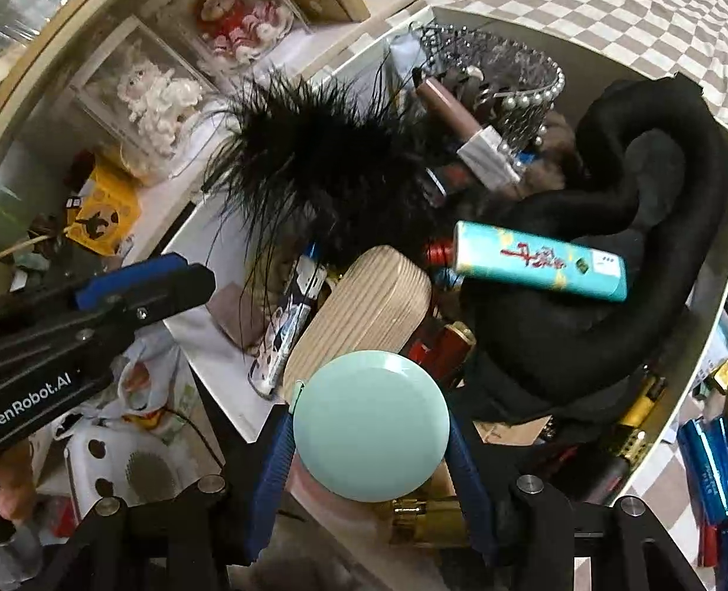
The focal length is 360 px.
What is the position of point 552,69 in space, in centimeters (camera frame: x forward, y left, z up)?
(16.4, -10.9, 13.6)

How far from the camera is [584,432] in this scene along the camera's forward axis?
0.401 ft

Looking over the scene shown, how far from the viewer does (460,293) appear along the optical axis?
0.496 feet

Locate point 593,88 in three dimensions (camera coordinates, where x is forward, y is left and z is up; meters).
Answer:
(0.182, -0.152, 0.143)

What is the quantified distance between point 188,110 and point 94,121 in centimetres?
13.3

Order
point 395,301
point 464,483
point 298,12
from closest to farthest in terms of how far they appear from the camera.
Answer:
point 464,483 → point 395,301 → point 298,12

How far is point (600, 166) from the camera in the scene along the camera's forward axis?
0.142m

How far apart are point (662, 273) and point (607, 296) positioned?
0.032 m

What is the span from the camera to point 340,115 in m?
0.150

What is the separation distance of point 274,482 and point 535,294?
0.371 feet

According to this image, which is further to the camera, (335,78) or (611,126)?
(335,78)

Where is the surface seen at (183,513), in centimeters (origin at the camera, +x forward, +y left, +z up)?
(6.2, 4.0, -4.7)

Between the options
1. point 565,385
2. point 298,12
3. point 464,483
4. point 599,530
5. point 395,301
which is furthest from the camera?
point 298,12

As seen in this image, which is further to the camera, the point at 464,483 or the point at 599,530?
the point at 464,483

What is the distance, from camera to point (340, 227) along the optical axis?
17.3 centimetres

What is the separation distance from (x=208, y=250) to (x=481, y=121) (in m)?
0.180

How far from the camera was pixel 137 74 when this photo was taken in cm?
34.4

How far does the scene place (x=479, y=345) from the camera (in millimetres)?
139

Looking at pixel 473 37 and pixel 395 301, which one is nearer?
pixel 395 301

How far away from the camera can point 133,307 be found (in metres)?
0.121

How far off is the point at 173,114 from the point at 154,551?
1.618 feet

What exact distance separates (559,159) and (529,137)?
2.2 cm

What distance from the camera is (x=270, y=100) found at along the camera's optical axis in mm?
147
